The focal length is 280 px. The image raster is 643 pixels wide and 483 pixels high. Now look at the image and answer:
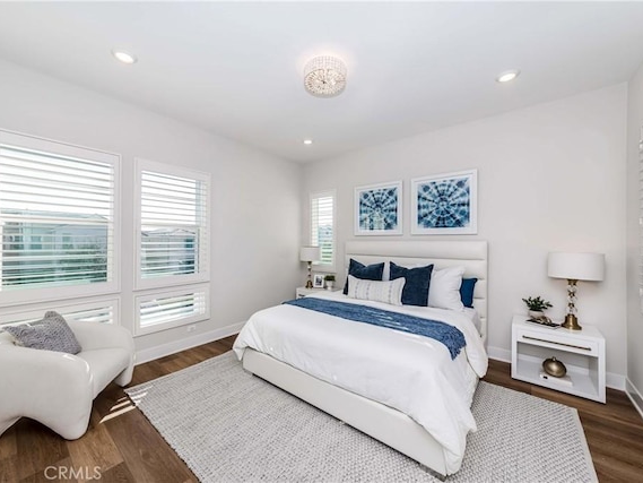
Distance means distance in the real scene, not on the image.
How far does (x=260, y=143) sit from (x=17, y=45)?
2.44m

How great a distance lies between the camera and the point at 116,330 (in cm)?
236

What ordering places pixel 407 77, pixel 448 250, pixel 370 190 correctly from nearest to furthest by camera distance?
pixel 407 77 → pixel 448 250 → pixel 370 190

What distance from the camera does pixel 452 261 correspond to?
132 inches

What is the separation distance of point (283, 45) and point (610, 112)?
3001mm

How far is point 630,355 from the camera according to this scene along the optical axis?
253 centimetres

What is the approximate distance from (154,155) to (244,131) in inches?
44.3

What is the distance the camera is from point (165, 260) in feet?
10.5

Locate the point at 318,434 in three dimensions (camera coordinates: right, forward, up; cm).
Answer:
(-3, 192, -133)

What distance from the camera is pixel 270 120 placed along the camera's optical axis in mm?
3275

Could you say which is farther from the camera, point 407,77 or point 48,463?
point 407,77

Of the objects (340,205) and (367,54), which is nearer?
(367,54)

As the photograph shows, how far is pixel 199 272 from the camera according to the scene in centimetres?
355

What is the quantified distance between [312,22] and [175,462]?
9.50 ft

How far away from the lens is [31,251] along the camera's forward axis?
2.29m

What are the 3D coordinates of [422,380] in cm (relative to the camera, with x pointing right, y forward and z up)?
(59, 166, -82)

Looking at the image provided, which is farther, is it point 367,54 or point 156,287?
point 156,287

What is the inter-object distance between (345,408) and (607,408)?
213 centimetres

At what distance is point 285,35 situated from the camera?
1.93m

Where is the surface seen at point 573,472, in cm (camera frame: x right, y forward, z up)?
(144, 165, -132)

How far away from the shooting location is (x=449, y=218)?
3.49 m

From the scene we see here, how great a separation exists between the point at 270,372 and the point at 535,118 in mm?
3665

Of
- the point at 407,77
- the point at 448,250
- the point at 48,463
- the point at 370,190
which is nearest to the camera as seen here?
the point at 48,463
